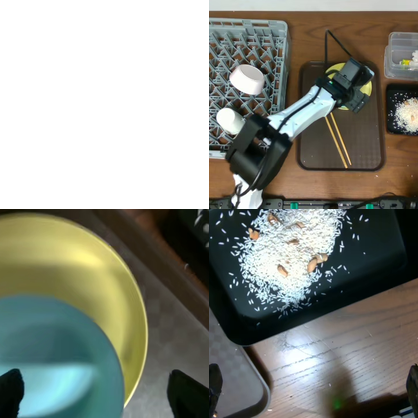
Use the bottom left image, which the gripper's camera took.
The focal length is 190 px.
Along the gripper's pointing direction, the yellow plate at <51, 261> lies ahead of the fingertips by 9.6 cm.
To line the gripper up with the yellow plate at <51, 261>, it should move 3.6 cm to the left and 4.1 cm up.
